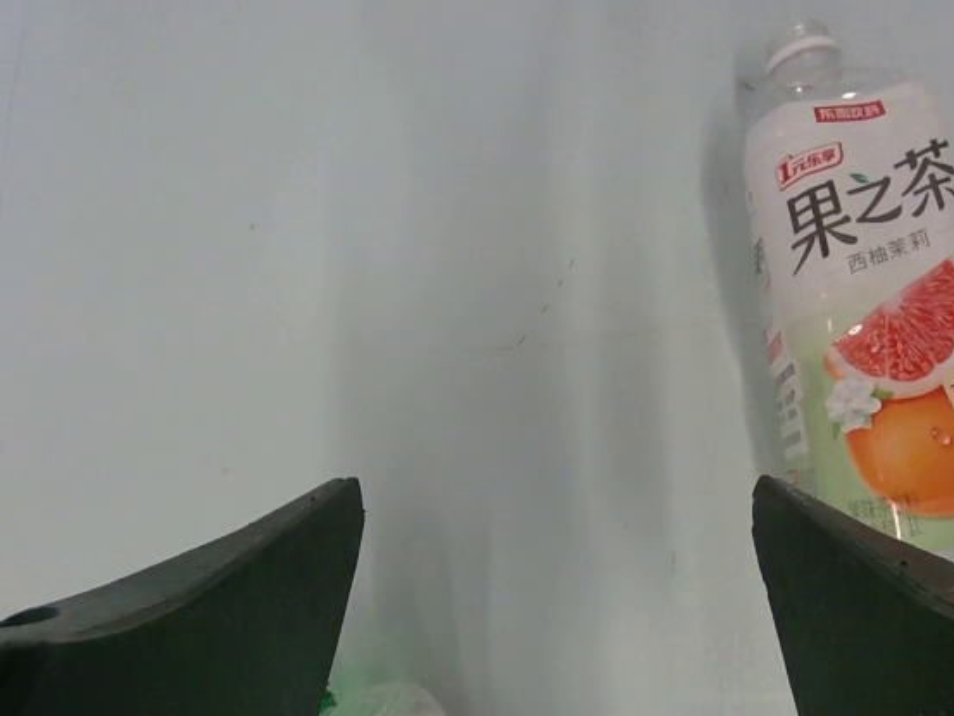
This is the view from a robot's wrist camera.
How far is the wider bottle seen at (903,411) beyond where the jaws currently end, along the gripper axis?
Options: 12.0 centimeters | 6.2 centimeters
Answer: 6.2 centimeters
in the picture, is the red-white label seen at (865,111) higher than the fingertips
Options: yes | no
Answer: yes
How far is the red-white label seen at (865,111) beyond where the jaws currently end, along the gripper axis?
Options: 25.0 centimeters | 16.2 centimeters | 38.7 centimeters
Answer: 16.2 centimeters
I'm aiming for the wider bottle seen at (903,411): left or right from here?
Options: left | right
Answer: right
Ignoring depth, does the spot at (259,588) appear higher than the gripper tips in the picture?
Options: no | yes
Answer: no
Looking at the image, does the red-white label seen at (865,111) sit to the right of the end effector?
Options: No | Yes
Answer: Yes
